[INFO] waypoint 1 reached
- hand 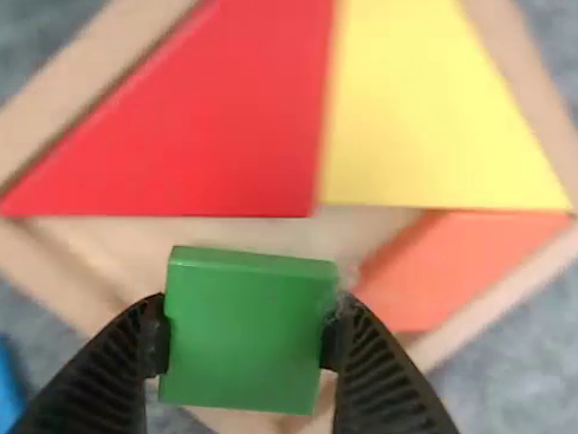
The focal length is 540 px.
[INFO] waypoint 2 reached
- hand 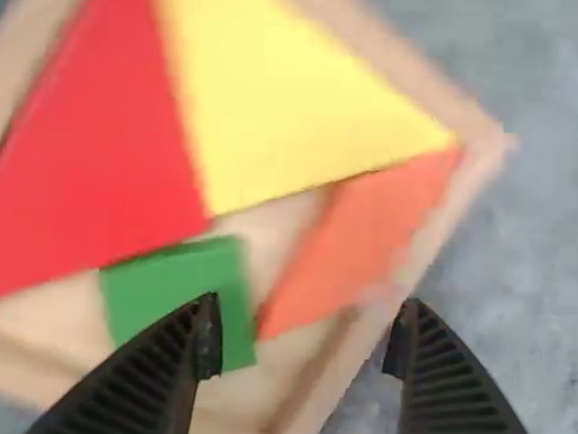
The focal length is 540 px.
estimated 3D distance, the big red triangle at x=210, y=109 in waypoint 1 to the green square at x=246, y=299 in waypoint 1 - 4.2 cm.
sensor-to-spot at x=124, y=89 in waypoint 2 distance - 11.7 cm.
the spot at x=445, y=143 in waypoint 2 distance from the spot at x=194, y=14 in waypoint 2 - 7.6 cm.
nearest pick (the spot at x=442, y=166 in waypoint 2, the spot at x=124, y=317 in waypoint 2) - The spot at x=124, y=317 in waypoint 2.
